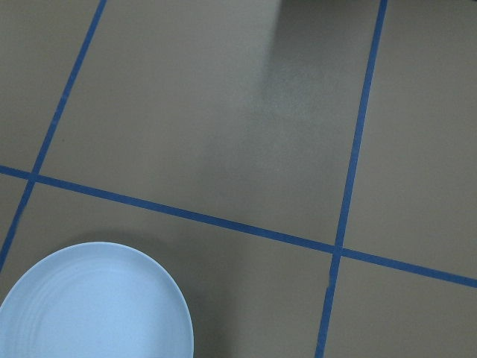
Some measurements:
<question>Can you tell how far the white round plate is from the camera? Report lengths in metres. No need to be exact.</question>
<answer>0.41 m</answer>
